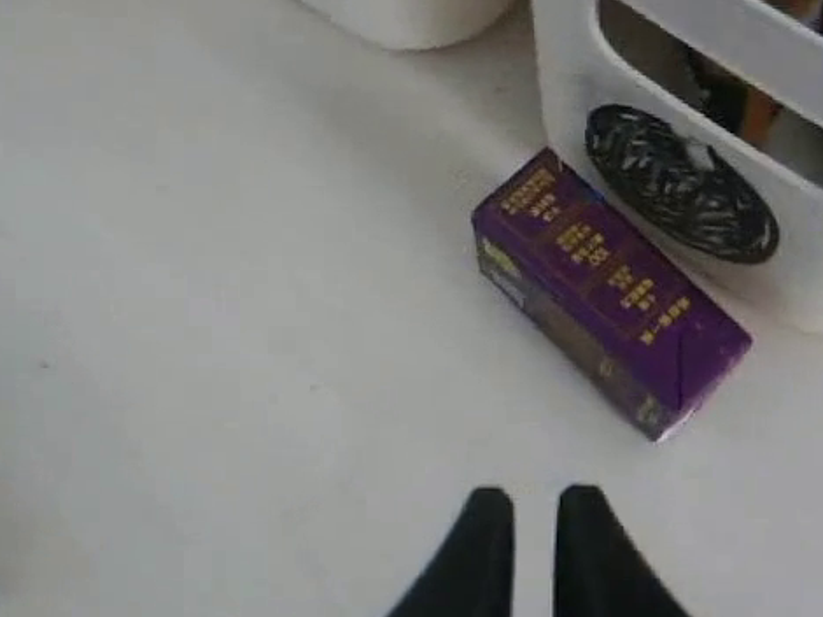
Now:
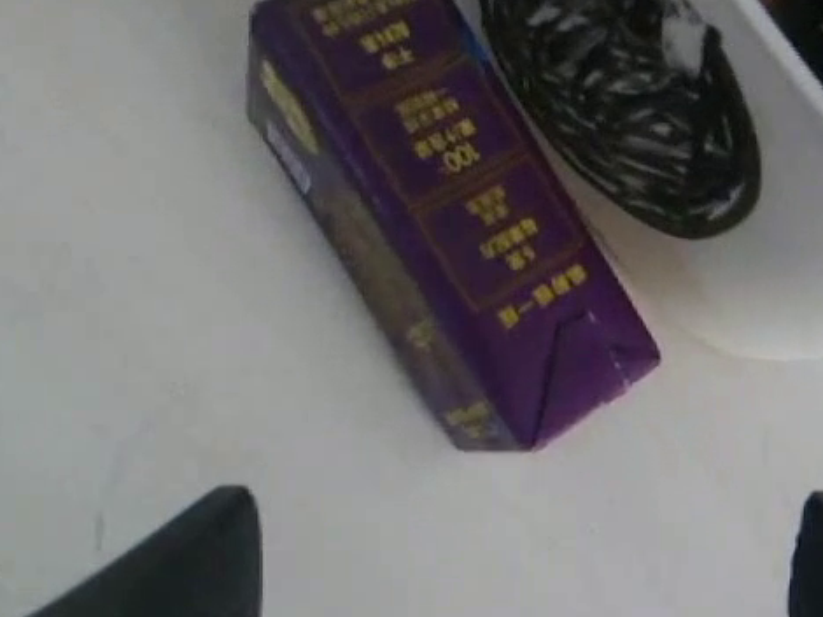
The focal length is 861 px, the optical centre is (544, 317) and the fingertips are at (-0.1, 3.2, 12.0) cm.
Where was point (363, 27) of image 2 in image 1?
[529, 203]
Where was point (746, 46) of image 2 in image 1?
[727, 149]
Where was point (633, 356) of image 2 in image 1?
[733, 344]
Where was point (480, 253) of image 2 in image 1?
[622, 306]
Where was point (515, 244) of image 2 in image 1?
[641, 295]
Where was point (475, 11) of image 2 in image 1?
[592, 171]
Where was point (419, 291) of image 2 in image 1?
[593, 338]
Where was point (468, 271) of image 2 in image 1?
[618, 318]
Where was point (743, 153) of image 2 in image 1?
[757, 203]
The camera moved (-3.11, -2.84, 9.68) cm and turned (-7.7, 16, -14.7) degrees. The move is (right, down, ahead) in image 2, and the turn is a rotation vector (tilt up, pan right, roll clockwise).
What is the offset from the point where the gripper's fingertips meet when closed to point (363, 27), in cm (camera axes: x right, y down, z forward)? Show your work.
Same point in image 1: (529, 203)
Lens distortion: small, but the parallax is too slight for a reliable depth
Estimated depth ≈ 14.9 cm
Right of the camera = (x − centre x) × depth ÷ focal length = (363 − 544) × 14.9 ÷ 861 = -3.1 cm
Down from the camera = (y − centre y) × depth ÷ focal length = (27 − 317) × 14.9 ÷ 861 = -5.0 cm
Offset = (right, down, depth) − fingertips = (-3.1, -5.0, 14.9) − (-0.1, 3.2, 12.0) = (-3.0, -8.2, 2.9) cm
If I closed now, would that point be between the fingertips? no
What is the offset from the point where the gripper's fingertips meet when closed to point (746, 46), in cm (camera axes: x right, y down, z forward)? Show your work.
Same point in image 1: (727, 149)
Lens distortion: small
Without the rotation = (727, 149) rotated by (7.7, -16, 14.7) degrees = (540, 54)
Shift in x = 540 − 746 = -206 px
Pixels from centre = 540 − 544 = -4 px
Depth = (focal length × move right − pixels from centre × move ahead) ÷ shift = (861 × (-3.11) − (-4) × 9.68) ÷ (-206) = (-2677.71 − (-38.72)) ÷ (-206) = -2638.99 ÷ (-206) = 12.8 cm
Right of the camera = (x − centre x) × depth ÷ focal length = (746 − 544) × 12.8 ÷ 861 = 3.0 cm
Down from the camera = (y − centre y) × depth ÷ focal length = (46 − 317) × 12.8 ÷ 861 = -4.0 cm
Offset = (right, down, depth) − fingertips = (3.0, -4.0, 12.8) − (-0.1, 3.2, 12.0) = (3.1, -7.2, 0.8) cm
If I closed now, would that point be between the fingertips? no
